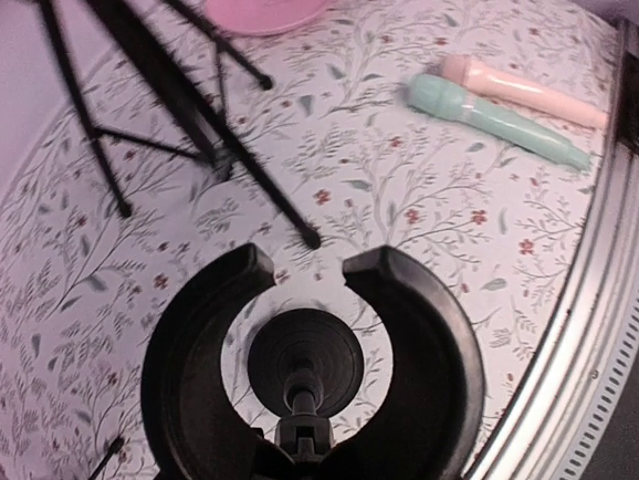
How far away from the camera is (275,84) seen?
1.441ft

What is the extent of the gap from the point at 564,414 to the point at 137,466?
46.4cm

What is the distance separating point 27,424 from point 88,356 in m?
0.157

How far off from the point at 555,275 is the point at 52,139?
0.693 m

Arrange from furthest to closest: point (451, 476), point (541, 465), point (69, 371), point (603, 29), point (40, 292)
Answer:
point (603, 29) → point (40, 292) → point (69, 371) → point (541, 465) → point (451, 476)

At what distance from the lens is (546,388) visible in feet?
1.052

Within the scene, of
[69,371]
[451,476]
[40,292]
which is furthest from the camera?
[40,292]

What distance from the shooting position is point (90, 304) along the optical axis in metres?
0.384

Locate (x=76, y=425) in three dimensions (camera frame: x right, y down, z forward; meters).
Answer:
(-0.287, 0.221, 0.346)

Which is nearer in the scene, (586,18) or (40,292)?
(40,292)

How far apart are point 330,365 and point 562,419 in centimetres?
25.9

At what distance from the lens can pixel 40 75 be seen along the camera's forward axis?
418 millimetres

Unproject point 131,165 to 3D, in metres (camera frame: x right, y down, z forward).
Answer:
(-0.237, -0.095, 0.428)

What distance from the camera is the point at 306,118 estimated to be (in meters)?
0.422

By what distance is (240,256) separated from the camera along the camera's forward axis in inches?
2.63

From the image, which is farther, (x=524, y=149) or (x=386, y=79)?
(x=386, y=79)

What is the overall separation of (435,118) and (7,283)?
609mm

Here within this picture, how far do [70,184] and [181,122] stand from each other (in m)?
0.261

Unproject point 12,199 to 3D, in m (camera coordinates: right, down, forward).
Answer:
(-0.465, -0.063, 0.438)

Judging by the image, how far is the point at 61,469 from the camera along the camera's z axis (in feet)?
1.086

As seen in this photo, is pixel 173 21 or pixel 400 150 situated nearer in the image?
pixel 400 150

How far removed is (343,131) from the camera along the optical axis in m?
0.414

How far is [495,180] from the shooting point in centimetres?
38.4
